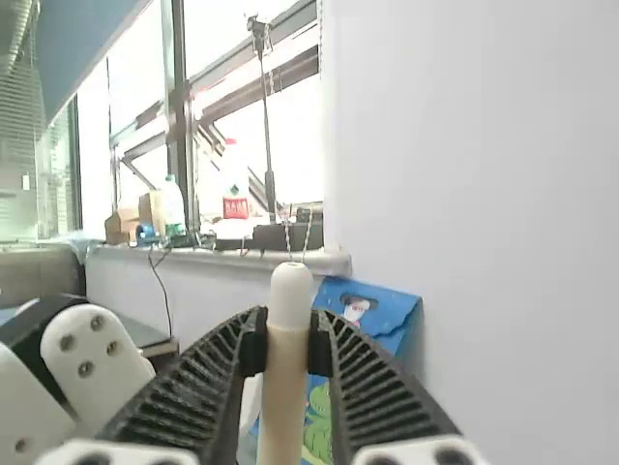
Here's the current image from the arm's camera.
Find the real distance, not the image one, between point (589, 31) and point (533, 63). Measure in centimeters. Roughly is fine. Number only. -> 6
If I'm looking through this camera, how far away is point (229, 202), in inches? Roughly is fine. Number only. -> 40
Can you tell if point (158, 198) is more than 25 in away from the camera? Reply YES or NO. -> YES
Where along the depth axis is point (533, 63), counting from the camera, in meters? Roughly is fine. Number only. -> 0.48
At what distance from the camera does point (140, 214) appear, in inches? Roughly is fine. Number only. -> 58
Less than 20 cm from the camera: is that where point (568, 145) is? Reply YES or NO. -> NO
